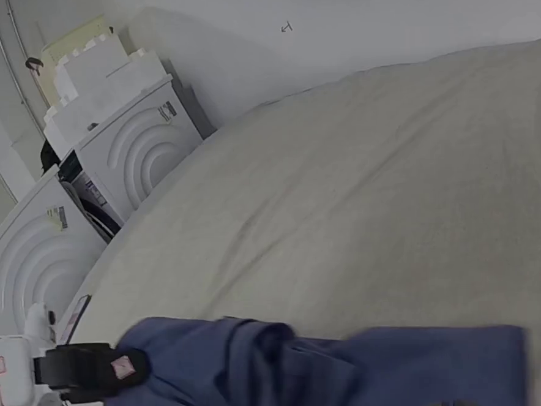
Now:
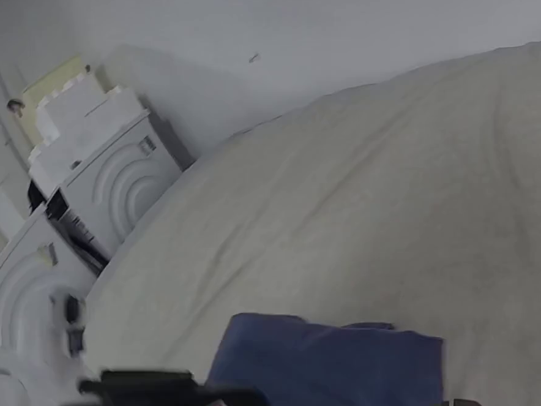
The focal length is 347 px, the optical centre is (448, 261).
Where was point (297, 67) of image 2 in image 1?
[331, 41]
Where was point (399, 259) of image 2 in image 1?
[455, 248]
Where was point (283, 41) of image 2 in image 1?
[319, 14]
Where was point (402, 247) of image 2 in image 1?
[458, 236]
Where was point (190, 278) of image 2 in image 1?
[211, 251]
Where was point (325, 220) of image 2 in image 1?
[367, 200]
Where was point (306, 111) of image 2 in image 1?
[338, 86]
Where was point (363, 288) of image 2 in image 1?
[415, 276]
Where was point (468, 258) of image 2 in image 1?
[532, 254]
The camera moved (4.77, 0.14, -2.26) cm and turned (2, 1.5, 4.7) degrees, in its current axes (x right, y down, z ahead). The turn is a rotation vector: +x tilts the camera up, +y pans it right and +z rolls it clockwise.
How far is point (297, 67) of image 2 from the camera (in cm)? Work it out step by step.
In image 1: (331, 41)
Lens distortion: too large to triangulate
Depth ≈ 107.4 cm
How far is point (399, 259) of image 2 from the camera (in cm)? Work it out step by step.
In image 1: (455, 248)
Lens distortion: small
Without the rotation = (455, 248) rotated by (-2, -1.5, -4.7) degrees = (445, 260)
Disparity in x = 445 − 399 = 46 px
Pixels from centre = 445 − 448 = -3 px
Depth = (focal length × move right − pixels from centre × move ahead) / disparity = (347 × 4.77 − (-3) × (-2.26)) / 46 = (1655.19 − 6.78) / 46 = 1648.41 / 46 = 35.8 cm
